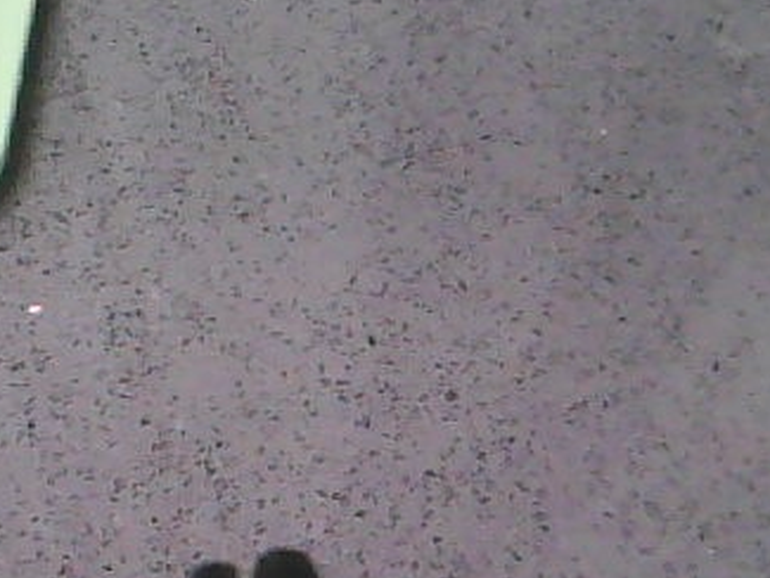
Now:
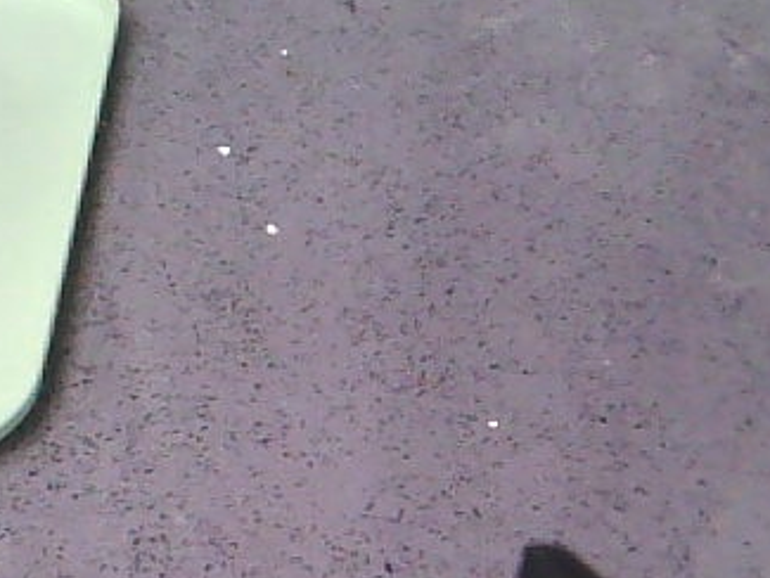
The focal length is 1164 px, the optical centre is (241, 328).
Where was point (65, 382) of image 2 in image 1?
[32, 156]
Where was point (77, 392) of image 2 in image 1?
[45, 165]
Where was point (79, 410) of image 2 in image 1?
[48, 185]
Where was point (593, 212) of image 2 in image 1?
out of view
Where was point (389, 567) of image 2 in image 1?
[372, 340]
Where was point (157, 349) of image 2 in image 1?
[130, 121]
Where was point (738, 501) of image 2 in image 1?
[732, 270]
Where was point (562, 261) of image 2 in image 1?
[560, 27]
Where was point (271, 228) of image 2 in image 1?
out of view
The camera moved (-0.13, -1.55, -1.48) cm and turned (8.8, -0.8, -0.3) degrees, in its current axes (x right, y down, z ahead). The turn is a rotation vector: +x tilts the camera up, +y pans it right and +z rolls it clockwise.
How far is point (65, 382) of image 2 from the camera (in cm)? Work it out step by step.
Same point in image 1: (32, 156)
Lens distortion: small
With the camera's turn undone = (32, 156) rotated by (-8.8, 0.8, 0.3) degrees = (51, 335)
Parallax in y = 335 - 382 = -47 px
Pixels from centre = 335 - 328 = 7 px
Depth = (focal length * move down - pixels from centre * move ahead) / parallax = (1164 * (-1.55) - 7 * (-1.48)) / (-47) = (-1804.2 - (-10.36)) / (-47) = -1793.84 / (-47) = 38.2 cm
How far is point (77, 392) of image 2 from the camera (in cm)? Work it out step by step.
Same point in image 1: (45, 165)
Lens distortion: small
With the camera's turn undone = (45, 165) rotated by (-8.8, 0.8, 0.3) degrees = (64, 344)
Parallax in y = 344 - 392 = -48 px
Pixels from centre = 344 - 328 = 16 px
Depth = (focal length * move down - pixels from centre * move ahead) / parallax = (1164 * (-1.55) - 16 * (-1.48)) / (-48) = (-1804.2 - (-23.68)) / (-48) = -1780.52 / (-48) = 37.1 cm
